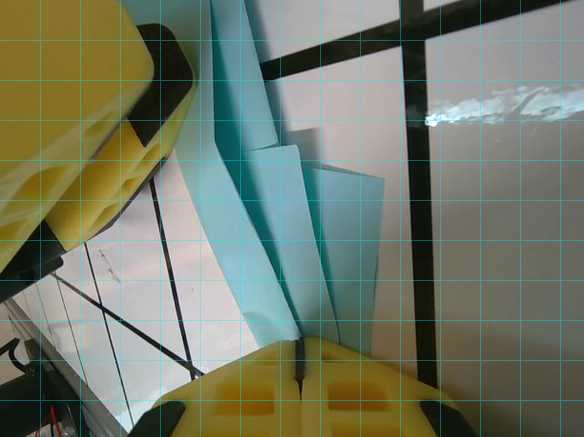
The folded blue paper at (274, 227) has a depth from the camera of 9 cm.
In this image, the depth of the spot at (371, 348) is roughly 8 cm.
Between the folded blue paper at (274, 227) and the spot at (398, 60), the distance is 4 cm.
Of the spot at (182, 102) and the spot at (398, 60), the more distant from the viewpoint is the spot at (182, 102).
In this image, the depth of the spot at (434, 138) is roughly 6 cm.
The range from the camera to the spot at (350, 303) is 8 cm.
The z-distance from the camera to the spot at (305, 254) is 9 cm.
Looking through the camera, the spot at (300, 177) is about 8 cm away.
